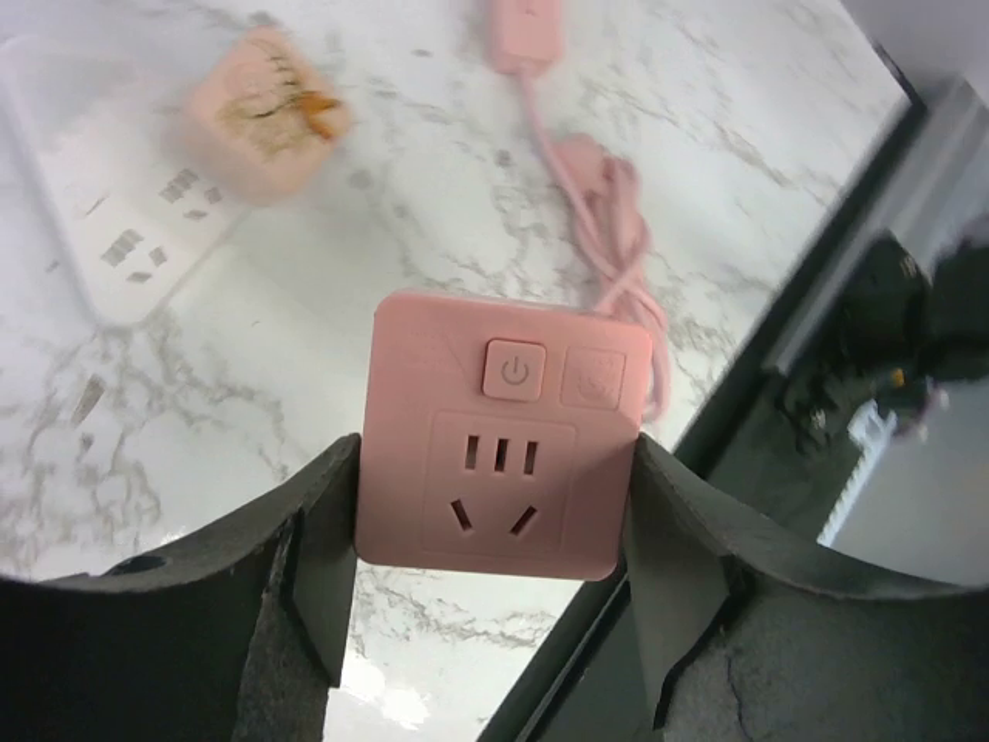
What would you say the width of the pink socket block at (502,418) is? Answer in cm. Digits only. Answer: 5.7
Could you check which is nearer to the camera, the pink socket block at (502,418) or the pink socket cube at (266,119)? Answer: pink socket block
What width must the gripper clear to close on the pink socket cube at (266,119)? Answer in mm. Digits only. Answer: 68
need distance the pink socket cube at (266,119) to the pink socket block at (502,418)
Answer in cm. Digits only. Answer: 21.1
